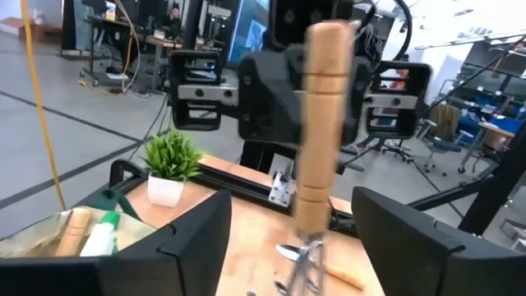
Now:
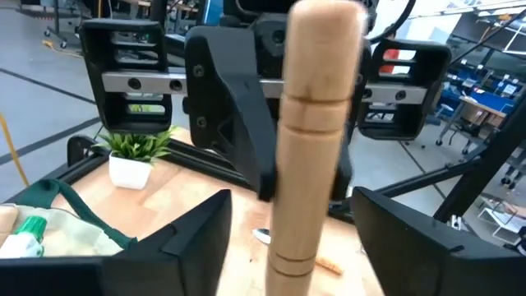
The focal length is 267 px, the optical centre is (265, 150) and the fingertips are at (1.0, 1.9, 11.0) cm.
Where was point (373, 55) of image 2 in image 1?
[374, 73]
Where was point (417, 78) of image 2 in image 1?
[409, 89]
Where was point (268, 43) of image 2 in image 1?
[293, 63]
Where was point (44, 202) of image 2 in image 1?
[110, 207]
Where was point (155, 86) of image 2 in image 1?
[213, 95]
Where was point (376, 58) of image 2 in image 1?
[376, 75]
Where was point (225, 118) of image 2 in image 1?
[263, 116]
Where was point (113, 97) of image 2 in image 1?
[182, 104]
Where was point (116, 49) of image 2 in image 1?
[185, 71]
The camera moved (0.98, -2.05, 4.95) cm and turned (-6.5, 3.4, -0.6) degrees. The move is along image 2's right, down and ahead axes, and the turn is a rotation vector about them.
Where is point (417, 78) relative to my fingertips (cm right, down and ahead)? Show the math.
Match in image 1: (409, 89)
Lens distortion: small
Corrected for the turn = (409, 89) rotated by (6.5, -3.4, 0.6) degrees = (394, 60)
Shift in x = 394 - 417 = -23 px
Pixels from centre = 394 - 265 = 129 px
Depth = (focal length * move right - pixels from centre * move ahead) / shift = (267 * 0.98 - 129 * 4.95) / (-23) = (261.66 - 638.55) / (-23) = -376.89 / (-23) = 16.4 cm
Right of the camera = (x - centre x) * depth / focal length = (417 - 265) * 16.4 / 267 = 9.3 cm
Down from the camera = (y - centre y) * depth / focal length = (78 - 150) * 16.4 / 267 = -4.4 cm
Offset = (right, down, depth) - fingertips = (9.3, -4.4, 16.4) - (1.0, 1.9, 11.0) = (8.3, -6.3, 5.4) cm
Between the fingers? no
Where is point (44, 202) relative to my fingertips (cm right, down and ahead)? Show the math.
Match in image 1: (110, 207)
Lens distortion: small
Corrected for the turn = (110, 207) rotated by (6.5, -3.4, 0.6) degrees = (91, 176)
Shift in x = 91 - 44 = 47 px
Pixels from centre = 91 - 265 = -174 px
Depth = (focal length * move right - pixels from centre * move ahead) / shift = (267 * 0.98 - (-174) * 4.95) / 47 = (261.66 - (-861.3)) / 47 = 1122.96 / 47 = 23.9 cm
Right of the camera: about -20.0 cm
Down from the camera: about 4.7 cm
Offset = (right, down, depth) - fingertips = (-20.0, 4.7, 23.9) - (1.0, 1.9, 11.0) = (-21.0, 2.8, 12.9) cm
Between the fingers? no
